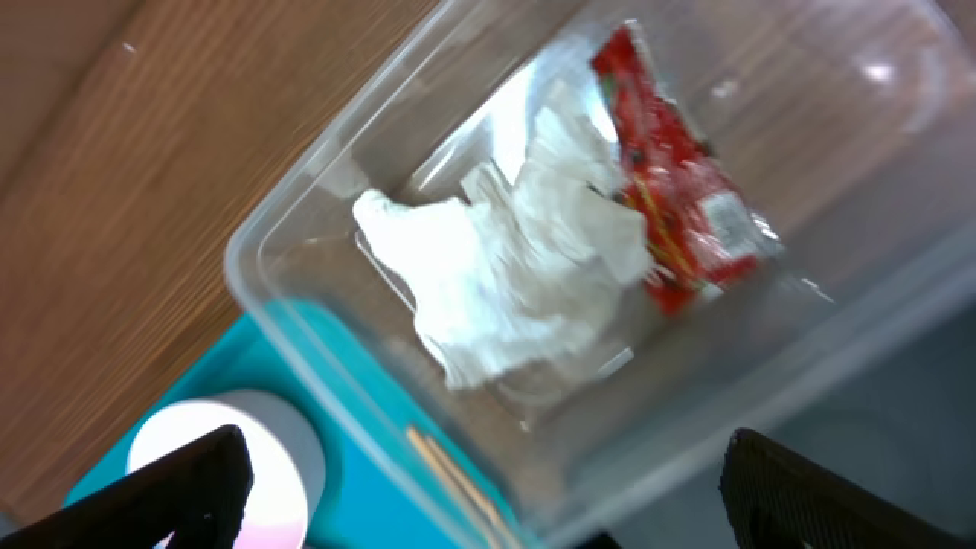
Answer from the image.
If the hand sits mid-frame, which side of it, left or right, has less room to spare because of the small red wrapper seen at <671, 183>? Answer in JSON.
=> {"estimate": "right"}
From the camera's view, which way should the gripper move to reach the small red wrapper seen at <671, 183>: left or right? Answer in JSON.
=> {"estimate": "right"}
